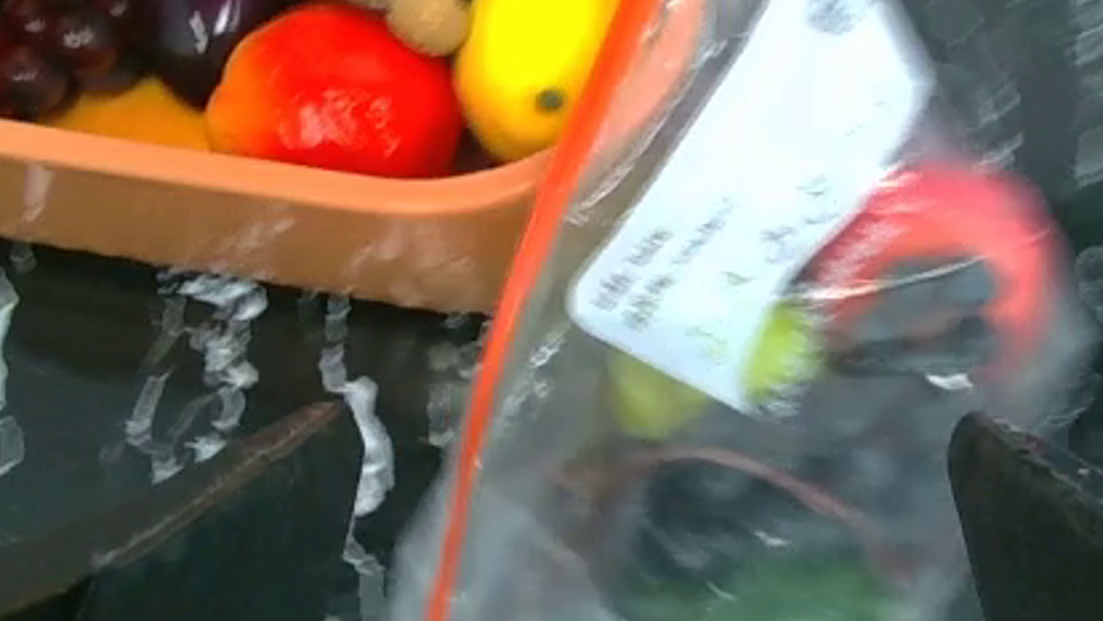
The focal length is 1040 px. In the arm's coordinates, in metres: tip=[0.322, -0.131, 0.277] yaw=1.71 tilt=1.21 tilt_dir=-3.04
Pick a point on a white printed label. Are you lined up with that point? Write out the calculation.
White printed label: at (797, 137)
Where the gripper would land, going straight down: (595, 590)
Gap right in the picture ~ 0.046 m
Gap up in the picture ~ 0.103 m
Picture right, in the arm's axes = (cos(yaw), sin(yaw)) = (cos(1.71), sin(1.71)) = (-0.139, 0.990)
Picture up, in the arm's axes = (-sin(yaw), cos(yaw)) = (-0.990, -0.139)
Move = gap right * picture right + gap up * picture up = 0.046 * (-0.139, 0.990) + 0.103 * (-0.990, -0.139) = (-0.108, 0.031) m
Target = tip + move = (0.322, -0.131) + (-0.108, 0.031) = (0.214, -0.100) m
Distance to move = sqrt((-0.108)**2 + 0.031**2) = 0.112 m
Lined up (within 0.02 m)? 0.112 >= 0.02, so no
